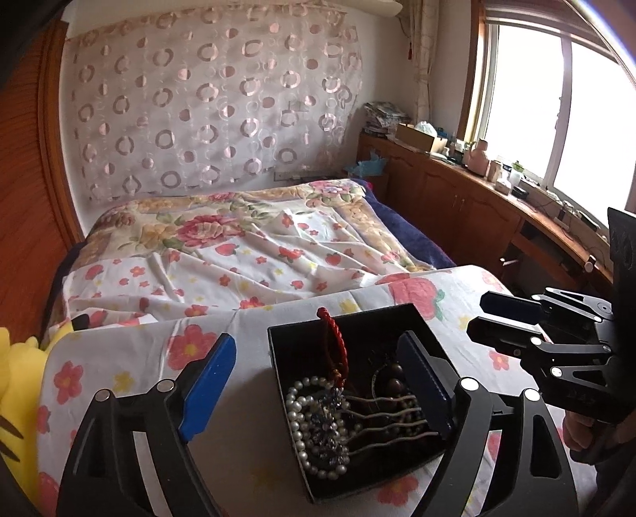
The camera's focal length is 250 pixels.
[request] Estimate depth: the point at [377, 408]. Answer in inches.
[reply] 6.1 inches.
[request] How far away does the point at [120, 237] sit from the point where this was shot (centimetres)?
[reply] 71.3 centimetres.
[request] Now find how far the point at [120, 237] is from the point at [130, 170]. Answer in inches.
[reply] 41.0 inches.
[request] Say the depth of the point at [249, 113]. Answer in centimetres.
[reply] 145.8 centimetres.
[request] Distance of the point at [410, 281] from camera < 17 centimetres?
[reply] No.
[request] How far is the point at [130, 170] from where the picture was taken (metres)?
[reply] 1.294 metres.
